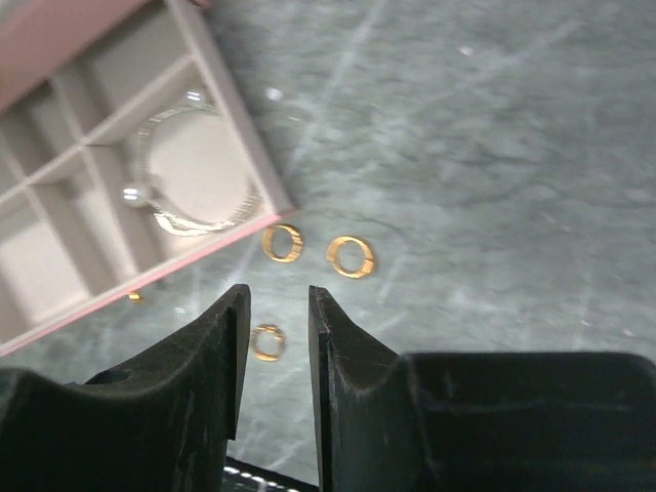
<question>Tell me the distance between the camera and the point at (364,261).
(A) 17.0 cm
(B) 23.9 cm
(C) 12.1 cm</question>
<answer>(B) 23.9 cm</answer>
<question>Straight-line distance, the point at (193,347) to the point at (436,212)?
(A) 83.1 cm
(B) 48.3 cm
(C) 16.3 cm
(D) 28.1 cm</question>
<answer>(C) 16.3 cm</answer>
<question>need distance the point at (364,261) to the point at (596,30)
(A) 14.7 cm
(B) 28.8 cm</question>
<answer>(A) 14.7 cm</answer>
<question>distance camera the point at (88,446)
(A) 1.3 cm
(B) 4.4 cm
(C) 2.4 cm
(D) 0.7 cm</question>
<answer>(B) 4.4 cm</answer>
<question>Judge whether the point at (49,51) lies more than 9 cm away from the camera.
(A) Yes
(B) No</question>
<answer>(A) Yes</answer>
